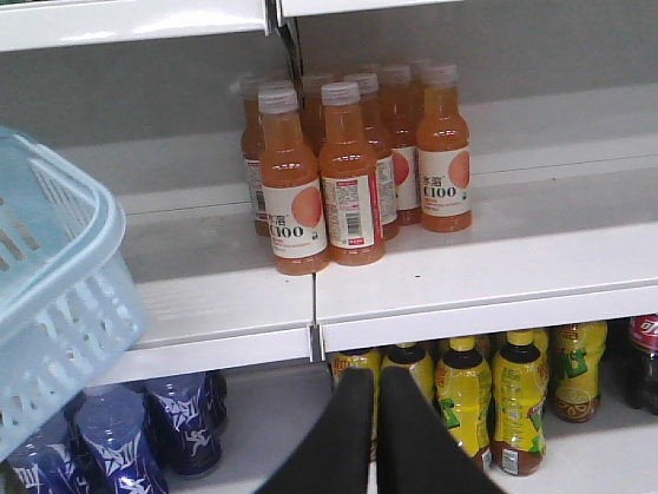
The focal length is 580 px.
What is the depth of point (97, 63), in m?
0.760
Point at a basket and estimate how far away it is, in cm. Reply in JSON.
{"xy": [72, 311], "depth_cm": 40.6}
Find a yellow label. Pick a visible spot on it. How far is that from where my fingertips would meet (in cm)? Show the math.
Where the fingertips would meet: at (375, 411), depth ~ 12.0 cm
Yellow label: at (462, 388), depth ~ 68.9 cm
Ahead = object depth - fingertip depth = 68.9 - 12.0 = 56.9 cm
Right of the fingertips ~ 10.4 cm
Down from the fingertips ~ 11.5 cm
Straight-line distance = sqrt(ahead**2 + right**2 + down**2) = sqrt(56.9**2 + 10.4**2 + 11.5**2) = 59.0 cm
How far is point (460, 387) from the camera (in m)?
0.689
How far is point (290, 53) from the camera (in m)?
0.769
